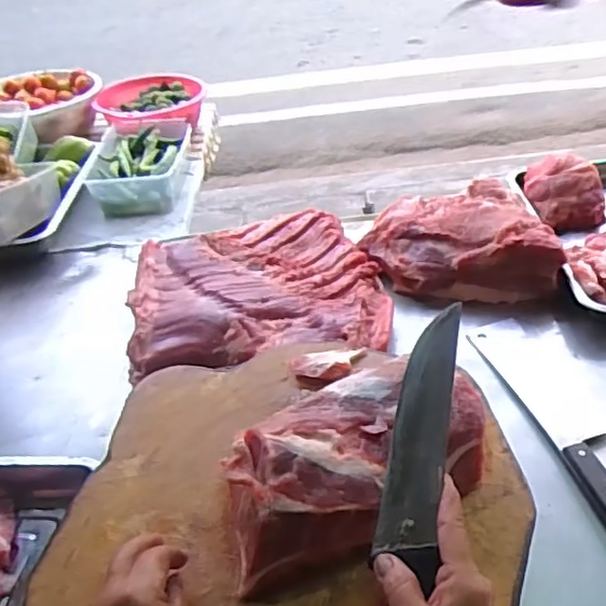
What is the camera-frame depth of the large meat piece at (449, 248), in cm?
94.0
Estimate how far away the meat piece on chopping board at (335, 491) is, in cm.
53.0
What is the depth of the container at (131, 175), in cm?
118.6
